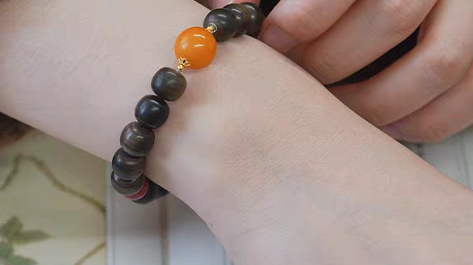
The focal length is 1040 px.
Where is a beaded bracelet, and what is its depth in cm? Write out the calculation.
Location: (173, 89)
Opposite edges: (114, 188), (232, 4)
Size in pixels = sqrt((232 - 114)^2 + (188 - 4)^2) = 219 px
Actual size: about 5.7 cm
Depth = focal length * actual size / size in pixels = 1040 * 5.7 / 219 = 27.1 cm
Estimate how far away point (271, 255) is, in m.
0.272
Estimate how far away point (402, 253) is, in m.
0.263
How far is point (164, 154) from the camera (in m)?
0.279
